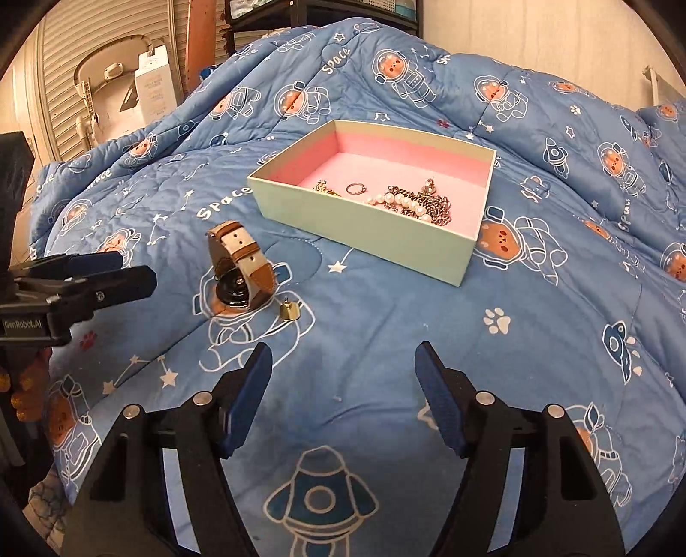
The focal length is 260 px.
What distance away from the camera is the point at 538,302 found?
15.9 centimetres

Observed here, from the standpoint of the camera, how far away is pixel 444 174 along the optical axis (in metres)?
0.268

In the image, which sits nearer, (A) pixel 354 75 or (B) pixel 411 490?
(B) pixel 411 490

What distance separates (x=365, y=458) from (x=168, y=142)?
0.604 m

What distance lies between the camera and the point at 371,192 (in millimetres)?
261

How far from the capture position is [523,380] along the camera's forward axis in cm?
12.1

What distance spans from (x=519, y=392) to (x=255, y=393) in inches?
5.53

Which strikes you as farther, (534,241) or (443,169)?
(443,169)

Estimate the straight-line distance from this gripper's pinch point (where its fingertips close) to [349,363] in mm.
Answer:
17

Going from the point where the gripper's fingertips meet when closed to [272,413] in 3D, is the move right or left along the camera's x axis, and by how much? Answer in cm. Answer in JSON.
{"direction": "left", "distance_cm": 3.7}

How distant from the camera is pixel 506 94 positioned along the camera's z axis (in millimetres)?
305

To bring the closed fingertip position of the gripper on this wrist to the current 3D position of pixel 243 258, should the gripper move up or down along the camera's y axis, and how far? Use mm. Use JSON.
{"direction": "up", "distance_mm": 47}

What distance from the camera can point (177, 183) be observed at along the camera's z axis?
0.322 m

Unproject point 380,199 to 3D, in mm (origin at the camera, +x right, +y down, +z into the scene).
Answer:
(36, -74, 244)

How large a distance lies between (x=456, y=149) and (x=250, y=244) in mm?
227

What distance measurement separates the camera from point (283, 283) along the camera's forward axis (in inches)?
7.50

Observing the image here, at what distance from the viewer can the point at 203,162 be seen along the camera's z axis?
1.202ft

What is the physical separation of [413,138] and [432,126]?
0.195 metres

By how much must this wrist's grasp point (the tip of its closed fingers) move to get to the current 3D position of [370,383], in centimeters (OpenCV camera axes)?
(1.4, 2.0, 0.3)

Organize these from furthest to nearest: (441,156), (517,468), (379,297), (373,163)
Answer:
(373,163), (441,156), (379,297), (517,468)

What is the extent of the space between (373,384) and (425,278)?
8.9 cm

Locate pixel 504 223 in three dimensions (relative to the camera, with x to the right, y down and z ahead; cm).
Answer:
(16.0, -5.3, 22.2)

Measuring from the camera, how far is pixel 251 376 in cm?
9.0

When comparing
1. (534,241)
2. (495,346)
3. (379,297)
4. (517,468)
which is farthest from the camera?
(534,241)

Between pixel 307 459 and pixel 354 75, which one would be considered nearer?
pixel 307 459

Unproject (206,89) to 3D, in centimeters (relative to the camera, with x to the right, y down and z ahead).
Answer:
(-28.3, -39.0, 39.2)

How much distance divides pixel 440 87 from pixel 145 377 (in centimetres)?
54.6
